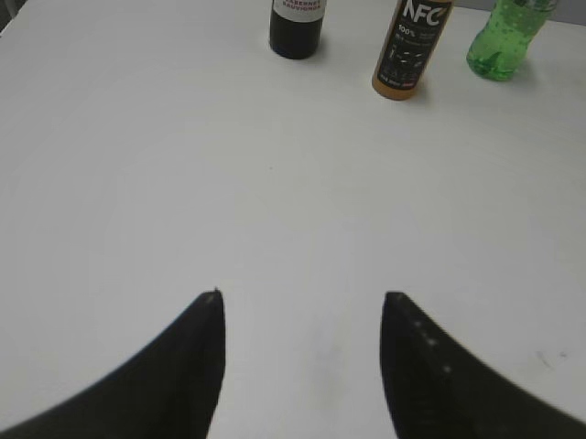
Which lies at the greater depth: point x=529, y=403 or point x=456, y=95?
Point x=456, y=95.

Between point x=85, y=412 and point x=146, y=148, which is nearer the lens?
Point x=85, y=412.

Estimate how far from the lens the NFC bottle at x=412, y=46 is. (in millimeters) A rough figure will do.
460 millimeters.

In the actual world, the NFC bottle at x=412, y=46 is how far from point x=385, y=143 in millimeters? A rough figure will do.
100 millimeters.

